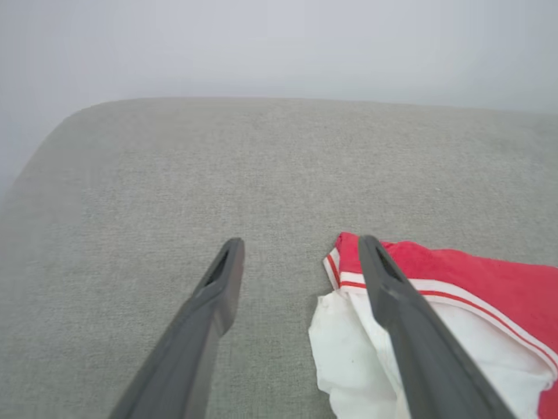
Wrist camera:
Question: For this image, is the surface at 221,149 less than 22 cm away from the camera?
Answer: no

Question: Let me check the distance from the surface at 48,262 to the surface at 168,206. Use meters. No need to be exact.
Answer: 0.11 m

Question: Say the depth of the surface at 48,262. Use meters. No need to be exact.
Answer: 0.25 m

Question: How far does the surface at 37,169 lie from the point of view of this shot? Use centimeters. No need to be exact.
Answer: 34 cm

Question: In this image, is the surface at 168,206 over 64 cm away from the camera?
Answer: no

